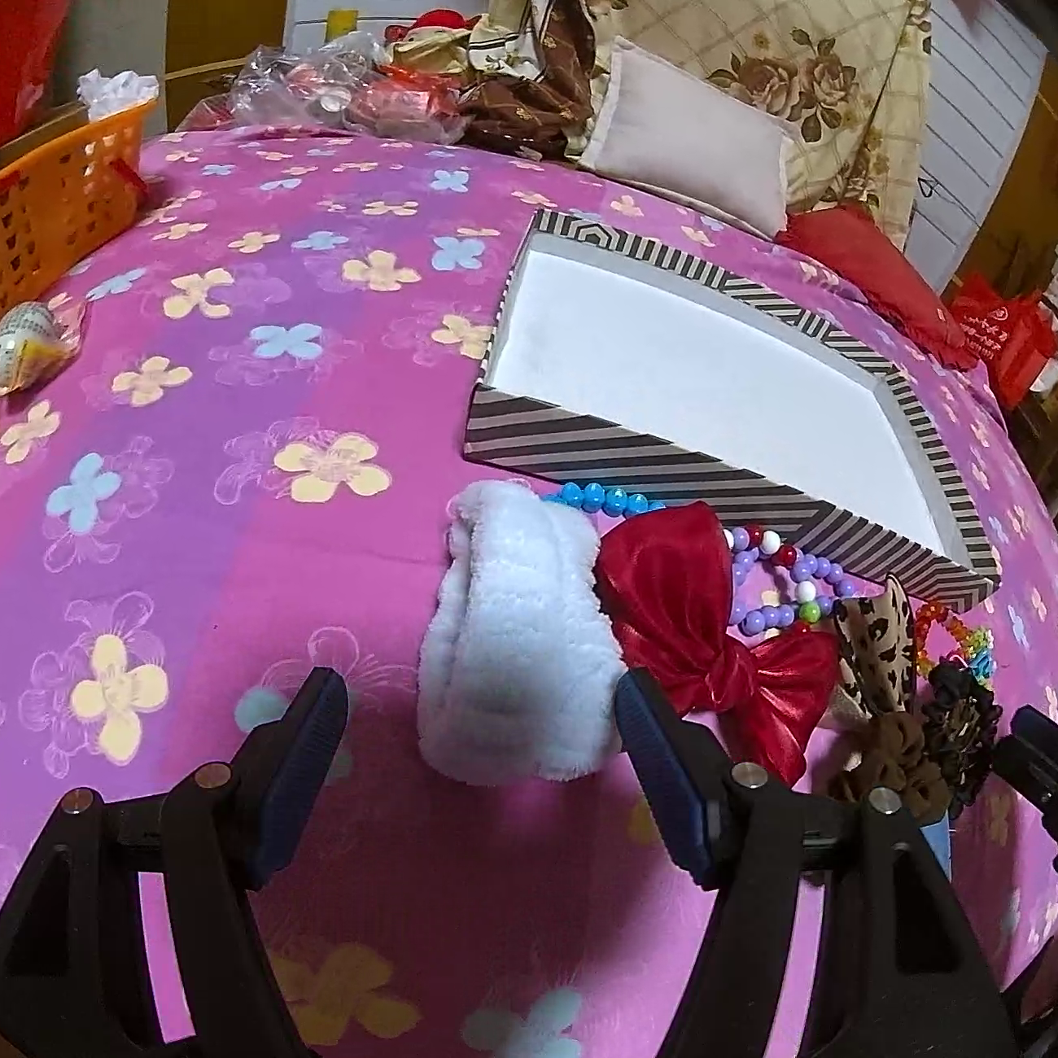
Input: Can u tell how long the white scrunchie at (519, 674) is
Answer in centimetres. Just the number.
Output: 7.5
Input: gripper aperture needed for the white scrunchie at (519, 674), in centimetres? Just the number.
Output: 4.8
Input: How far are the white scrunchie at (519, 674) and the pink flowered bedspread at (212, 512) from each other, in centimetres? Just the number.
Output: 12.6
Input: Quick one: depth of the striped box at (523, 435), in centimetres? Just the number.
Output: 17.7
Input: Which is more close to camera, the white scrunchie at (519, 674) or the pink flowered bedspread at (212, 512)?
Output: white scrunchie
Input: I'd like the distance from the camera to the red bow at (664, 567). Answer in centimetres. Just the number.
Output: 14.5
